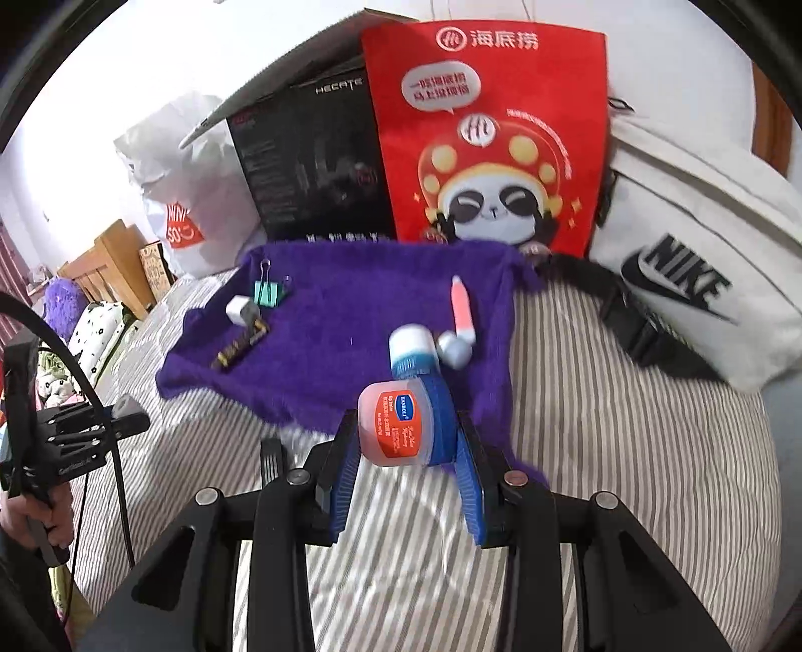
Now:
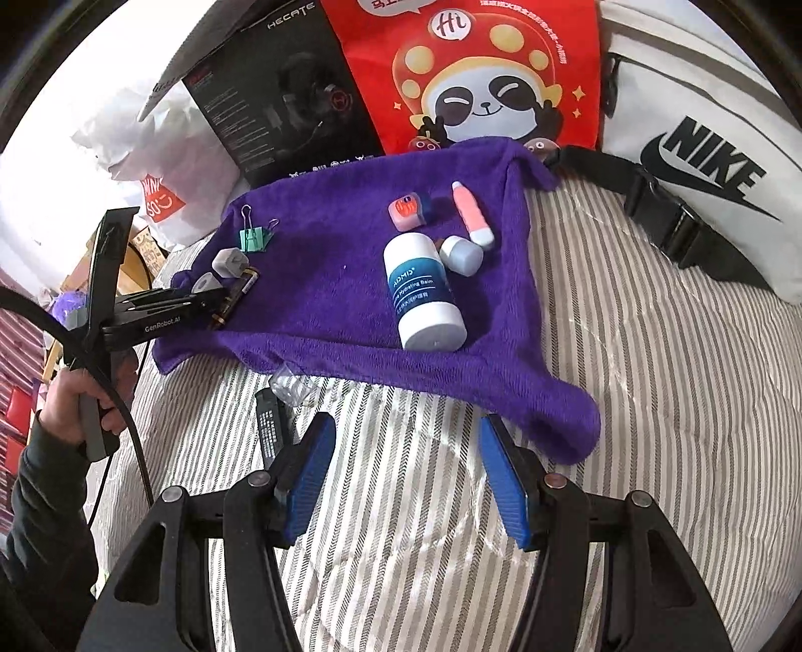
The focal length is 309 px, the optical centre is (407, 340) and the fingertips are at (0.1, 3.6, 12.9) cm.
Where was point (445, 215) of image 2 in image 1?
[442, 307]
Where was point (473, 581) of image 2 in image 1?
[439, 612]
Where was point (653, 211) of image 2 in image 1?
[623, 318]
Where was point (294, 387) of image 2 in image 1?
[297, 438]
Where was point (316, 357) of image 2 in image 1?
[323, 417]
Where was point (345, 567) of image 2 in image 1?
[329, 595]
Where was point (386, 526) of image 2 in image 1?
[368, 563]
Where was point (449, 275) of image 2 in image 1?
[442, 367]
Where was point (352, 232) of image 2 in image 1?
[359, 306]
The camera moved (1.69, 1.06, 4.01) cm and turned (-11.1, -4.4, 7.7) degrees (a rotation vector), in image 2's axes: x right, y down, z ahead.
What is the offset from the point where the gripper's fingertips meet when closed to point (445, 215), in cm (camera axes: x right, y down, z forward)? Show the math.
In image 1: (442, 307)
Lens distortion: too large to triangulate
Estimated depth ~ 24.1 cm
Right of the camera ~ 3.2 cm
Down from the camera ~ -10.4 cm
From the fingertips = (right, down, depth) - fingertips = (3.2, -10.4, 24.1) - (0.1, 3.6, 12.9) = (3.1, -14.0, 11.2) cm
Is that point where the fingertips would close? no
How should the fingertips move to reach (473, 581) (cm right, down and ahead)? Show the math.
In image 1: (439, 612)
Lens distortion: too large to triangulate
Estimated depth ~ 11.8 cm
Right of the camera ~ 3.3 cm
Down from the camera ~ 12.1 cm
From the fingertips = (right, down, depth) - fingertips = (3.3, 12.1, 11.8) - (0.1, 3.6, 12.9) = (3.2, 8.5, -1.1) cm
Is that point where the fingertips would close? no
